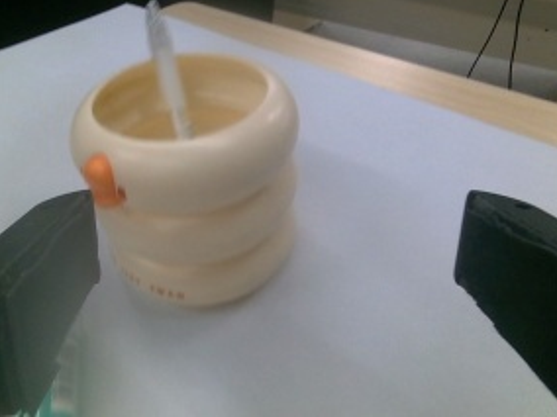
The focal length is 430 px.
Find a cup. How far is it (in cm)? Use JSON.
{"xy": [195, 194], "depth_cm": 16.4}
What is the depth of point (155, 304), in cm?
22.1
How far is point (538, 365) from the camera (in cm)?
7.3
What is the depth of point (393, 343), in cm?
19.5
